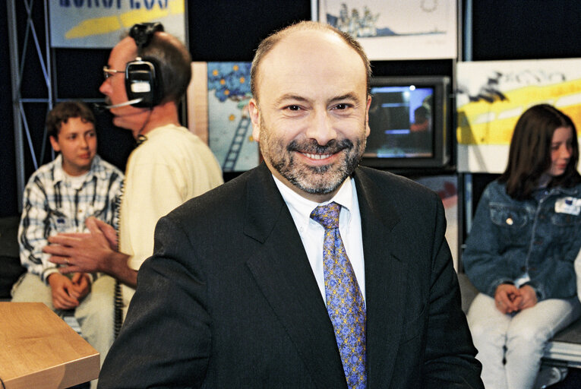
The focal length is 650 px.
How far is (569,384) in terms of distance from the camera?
128 inches

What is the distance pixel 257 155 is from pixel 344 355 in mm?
2771

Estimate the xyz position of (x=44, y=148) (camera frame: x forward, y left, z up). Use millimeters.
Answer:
(4129, 1572, 294)

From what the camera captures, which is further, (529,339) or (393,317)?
(529,339)

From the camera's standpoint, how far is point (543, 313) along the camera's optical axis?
2.85 metres

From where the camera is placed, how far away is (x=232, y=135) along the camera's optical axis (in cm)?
390

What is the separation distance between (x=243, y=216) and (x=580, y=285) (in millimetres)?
2086

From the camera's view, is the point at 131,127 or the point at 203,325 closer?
the point at 203,325

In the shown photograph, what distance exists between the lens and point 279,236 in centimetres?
125

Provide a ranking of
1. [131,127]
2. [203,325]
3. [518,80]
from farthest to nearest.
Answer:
[518,80] → [131,127] → [203,325]

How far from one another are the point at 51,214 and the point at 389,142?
6.23 ft

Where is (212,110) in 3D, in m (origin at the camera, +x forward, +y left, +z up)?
(3.89, 0.47, 0.50)

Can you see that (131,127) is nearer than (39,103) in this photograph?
Yes

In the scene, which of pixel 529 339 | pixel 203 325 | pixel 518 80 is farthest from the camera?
pixel 518 80

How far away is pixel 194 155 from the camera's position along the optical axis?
6.80 feet

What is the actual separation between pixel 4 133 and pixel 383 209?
3565mm

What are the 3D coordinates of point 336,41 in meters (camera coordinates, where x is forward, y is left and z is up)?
(1.26, -0.09, 0.30)

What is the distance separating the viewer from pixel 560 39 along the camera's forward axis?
379 cm

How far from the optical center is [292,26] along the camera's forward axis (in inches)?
51.6

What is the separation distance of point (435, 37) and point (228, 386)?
3080 mm

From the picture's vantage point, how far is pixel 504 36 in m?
3.90

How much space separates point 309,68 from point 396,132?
253cm

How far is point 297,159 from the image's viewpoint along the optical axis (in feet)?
4.16
